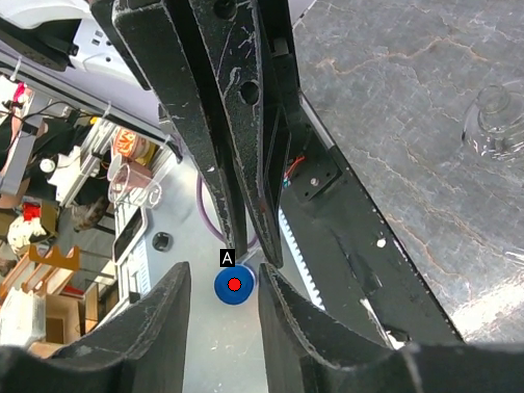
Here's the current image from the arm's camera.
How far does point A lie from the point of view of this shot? About 5.4in.
